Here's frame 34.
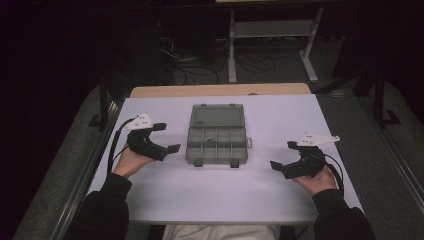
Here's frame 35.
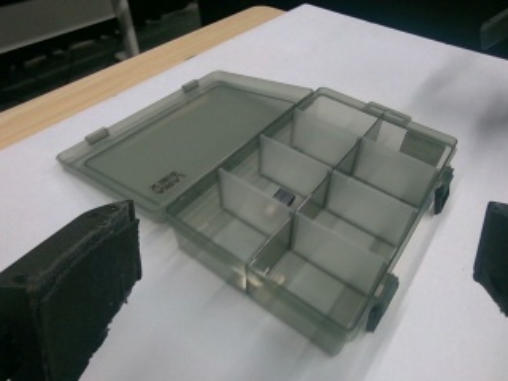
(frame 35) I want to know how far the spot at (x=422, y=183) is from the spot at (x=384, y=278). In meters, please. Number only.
0.102
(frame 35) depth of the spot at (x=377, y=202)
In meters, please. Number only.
0.231
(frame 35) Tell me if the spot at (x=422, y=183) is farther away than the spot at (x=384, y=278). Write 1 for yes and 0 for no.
1
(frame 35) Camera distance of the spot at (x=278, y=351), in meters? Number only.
0.199
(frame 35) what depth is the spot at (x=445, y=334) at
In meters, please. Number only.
0.204
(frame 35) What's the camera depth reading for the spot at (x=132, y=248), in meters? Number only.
0.085
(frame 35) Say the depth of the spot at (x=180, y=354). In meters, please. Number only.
0.198
